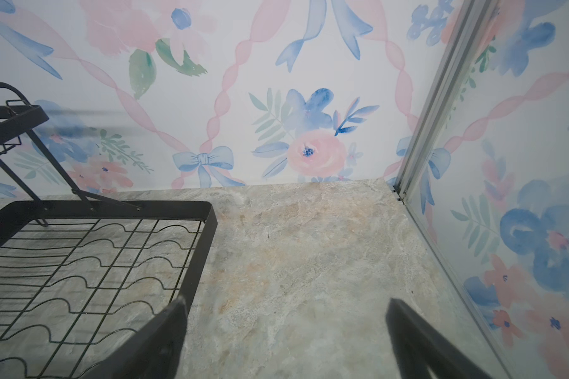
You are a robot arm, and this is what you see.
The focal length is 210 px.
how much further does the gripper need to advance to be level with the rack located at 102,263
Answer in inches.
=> around 9.0 in
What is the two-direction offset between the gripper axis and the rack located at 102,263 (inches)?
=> left 13.1 in / down 7.8 in
